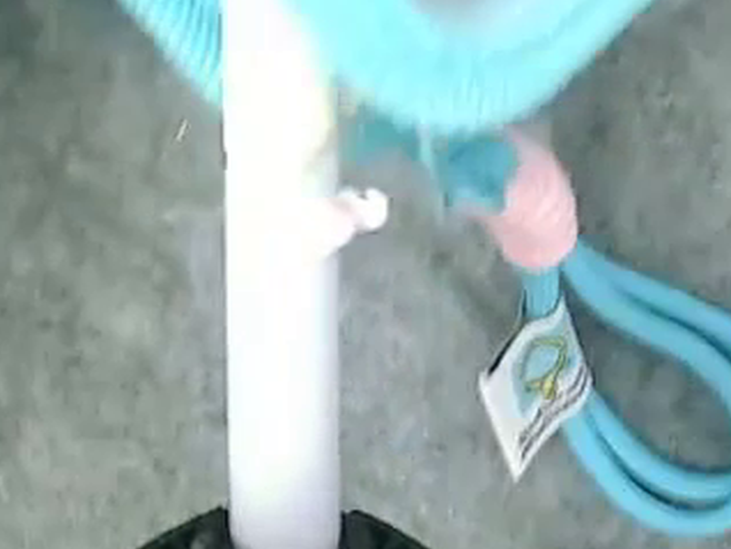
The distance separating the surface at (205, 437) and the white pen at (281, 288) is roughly 106 mm.
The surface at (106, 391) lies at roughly 215 mm from the camera.
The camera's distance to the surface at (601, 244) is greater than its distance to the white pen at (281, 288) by 94 mm.
